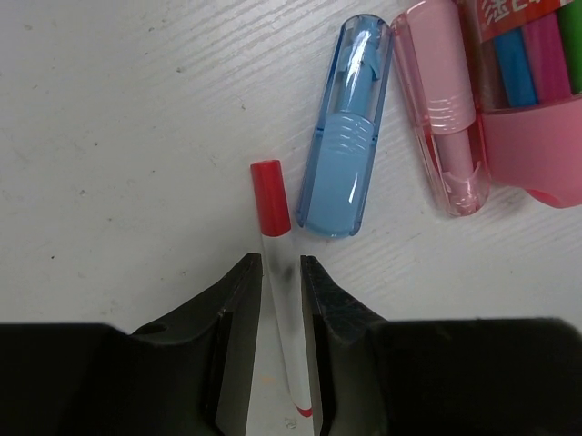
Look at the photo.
Tell me how far into the scene the red-capped pen seen at <269, 195> sits, measured from the camera. Use a full sentence.
Answer: Relative to the camera, the red-capped pen seen at <269, 195> sits at a depth of 14.6 centimetres.
Depth estimate for the point at <288, 112>, please. Use a full sentence.
Answer: The point at <288, 112> has a depth from the camera of 14.3 centimetres.
What's the depth to the magenta case seen at <549, 62>? Use a full sentence.
Answer: Measured from the camera, the magenta case seen at <549, 62> is 10.9 centimetres away.
